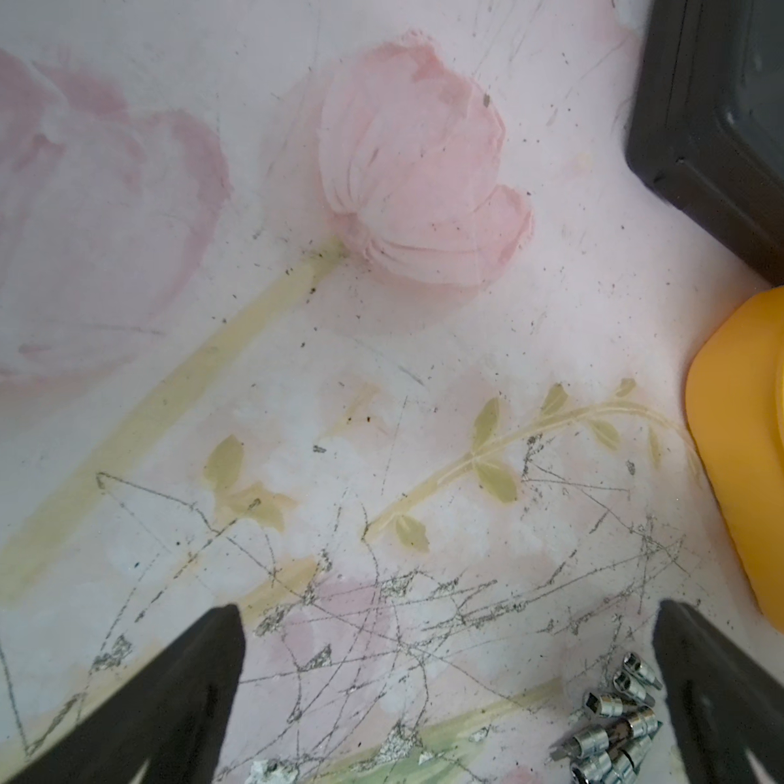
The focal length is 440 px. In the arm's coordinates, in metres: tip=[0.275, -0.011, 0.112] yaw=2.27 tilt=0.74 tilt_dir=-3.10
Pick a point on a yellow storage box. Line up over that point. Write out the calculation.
Yellow storage box: pixel (739, 441)
Going straight down, the gripper lands at: (335, 539)
Error right in the image ≈ 0.222 m
Error up in the image ≈ 0.033 m
Image right, in the arm's axes = (cos(yaw), sin(yaw)) = (cos(2.27), sin(2.27)) = (-0.644, 0.765)
Image up, in the arm's axes = (-sin(yaw), cos(yaw)) = (-0.765, -0.644)
Move = error right × image right + error up × image up = 0.222 × (-0.644, 0.765) + 0.033 × (-0.765, -0.644) = (-0.168, 0.149) m
Goal = tip + move = (0.275, -0.011) + (-0.168, 0.149) = (0.107, 0.138) m
Length of the move = √((-0.168)² + 0.149²) = 0.225 m
Lined up to begin with (within 0.02 m)? 0.225 ≥ 0.02, so no
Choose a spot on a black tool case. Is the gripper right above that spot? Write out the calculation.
Black tool case: pixel (767, 135)
Going straight down, the gripper lands at: (335, 539)
Error right in the image ≈ 0.204 m
Error up in the image ≈ 0.183 m
Image right, in the arm's axes = (cos(yaw), sin(yaw)) = (cos(2.27), sin(2.27)) = (-0.644, 0.765)
Image up, in the arm's axes = (-sin(yaw), cos(yaw)) = (-0.765, -0.644)
Move = error right × image right + error up × image up = 0.204 × (-0.644, 0.765) + 0.183 × (-0.765, -0.644) = (-0.271, 0.038) m
Goal = tip + move = (0.275, -0.011) + (-0.271, 0.038) = (0.004, 0.027) m
Length of the move = √((-0.271)² + 0.038²) = 0.274 m
Lined up (within 0.02 m)? 0.274 ≥ 0.02, so no
